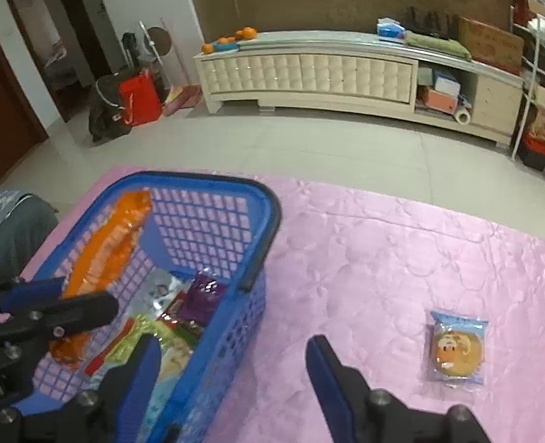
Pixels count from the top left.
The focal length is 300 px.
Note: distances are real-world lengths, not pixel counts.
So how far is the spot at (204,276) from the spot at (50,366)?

Just about 0.177m.

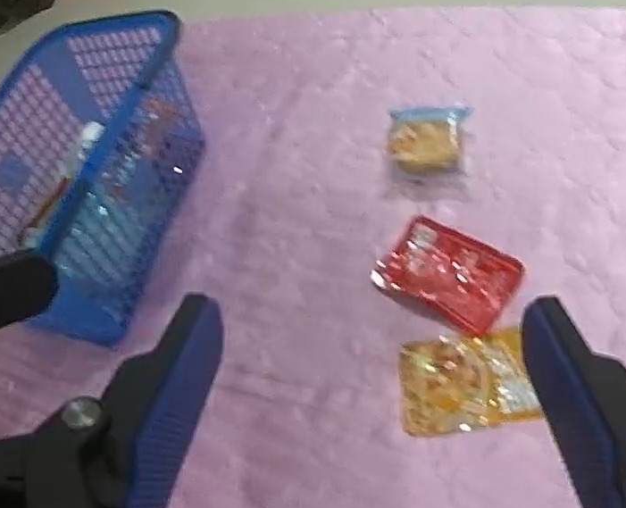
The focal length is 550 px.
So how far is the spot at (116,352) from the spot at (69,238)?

Just about 0.109m.

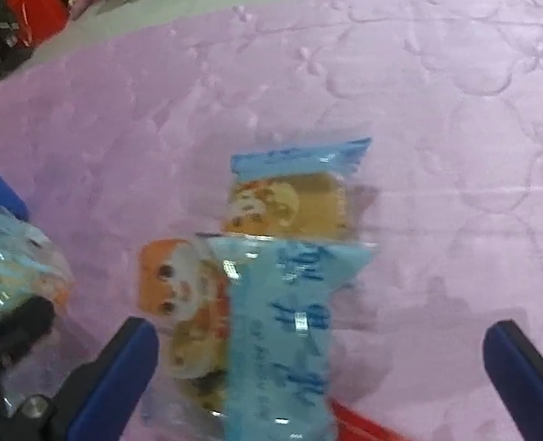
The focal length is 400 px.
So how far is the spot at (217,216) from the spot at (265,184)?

Just about 0.039m.

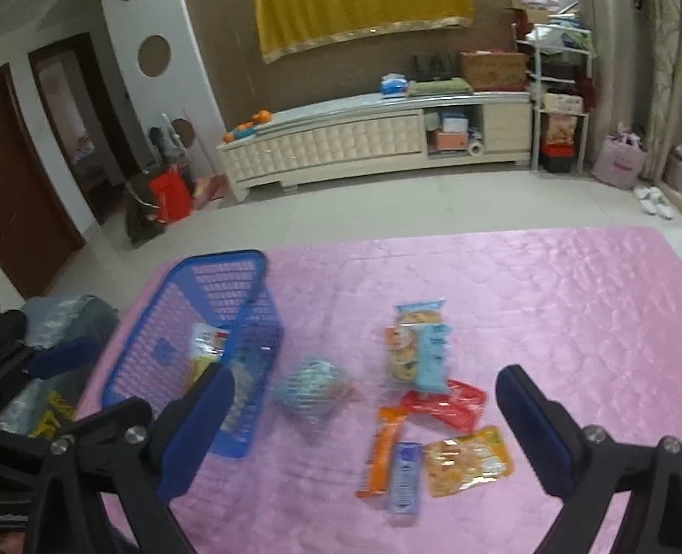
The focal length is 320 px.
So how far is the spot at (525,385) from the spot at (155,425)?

Just about 0.108m.

